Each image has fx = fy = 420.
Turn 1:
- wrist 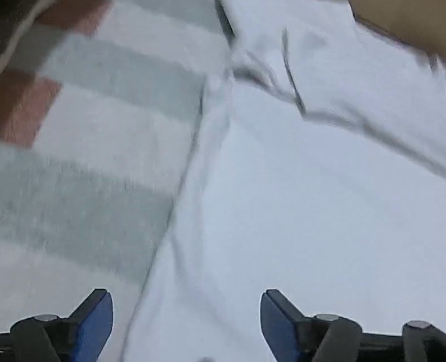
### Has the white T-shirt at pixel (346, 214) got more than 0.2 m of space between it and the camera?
Yes

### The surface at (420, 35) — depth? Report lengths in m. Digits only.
0.567

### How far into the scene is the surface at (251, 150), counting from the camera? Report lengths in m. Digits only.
0.312

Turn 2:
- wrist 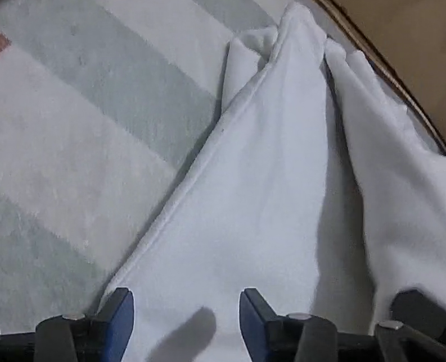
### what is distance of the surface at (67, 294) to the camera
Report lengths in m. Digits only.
0.158

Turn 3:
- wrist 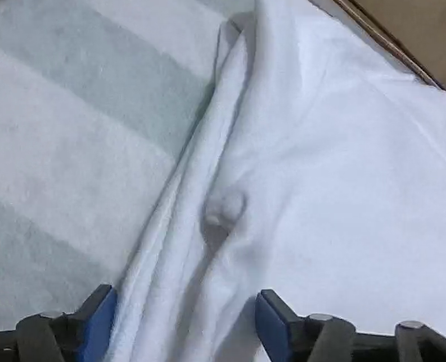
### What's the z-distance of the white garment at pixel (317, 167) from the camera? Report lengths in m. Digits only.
0.193

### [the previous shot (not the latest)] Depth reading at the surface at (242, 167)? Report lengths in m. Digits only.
0.211

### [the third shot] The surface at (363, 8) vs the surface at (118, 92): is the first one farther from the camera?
Yes

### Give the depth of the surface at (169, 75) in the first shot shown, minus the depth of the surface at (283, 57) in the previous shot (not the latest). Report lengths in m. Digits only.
0.064

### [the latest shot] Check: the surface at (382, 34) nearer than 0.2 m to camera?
No

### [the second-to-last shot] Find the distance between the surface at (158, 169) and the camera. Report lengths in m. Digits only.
0.209

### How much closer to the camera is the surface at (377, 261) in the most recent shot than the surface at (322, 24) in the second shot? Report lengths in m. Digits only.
0.213

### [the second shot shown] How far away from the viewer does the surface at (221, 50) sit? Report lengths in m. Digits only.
0.279

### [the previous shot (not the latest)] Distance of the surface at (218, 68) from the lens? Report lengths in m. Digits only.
0.270

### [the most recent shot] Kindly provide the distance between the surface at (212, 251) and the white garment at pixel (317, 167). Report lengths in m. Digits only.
0.067

